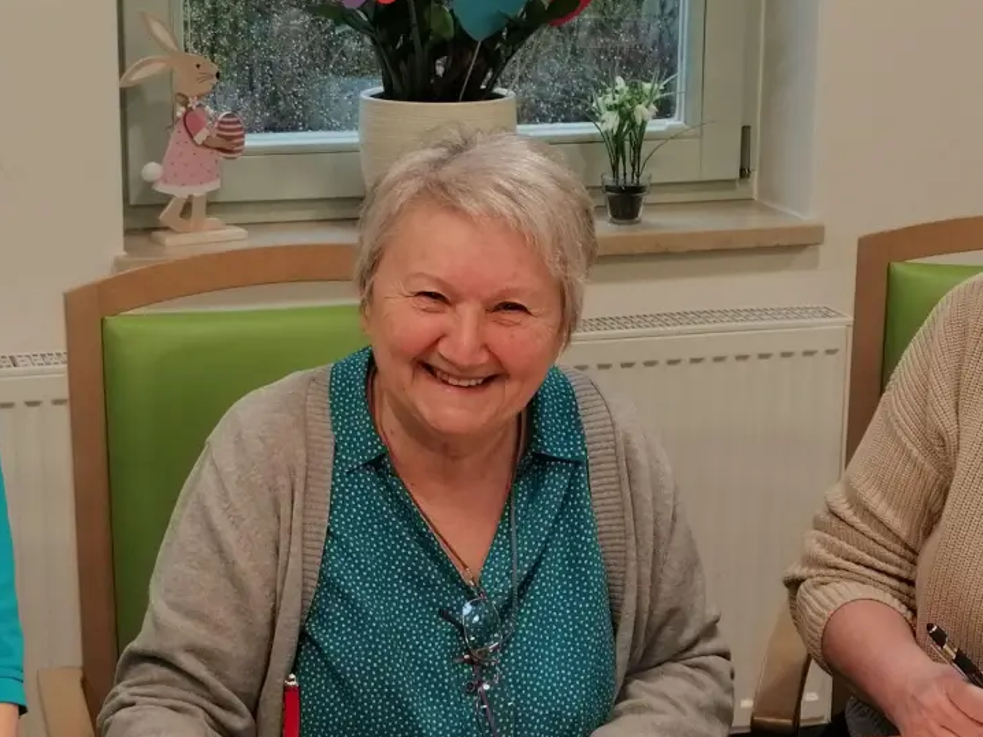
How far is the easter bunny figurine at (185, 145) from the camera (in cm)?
277.0
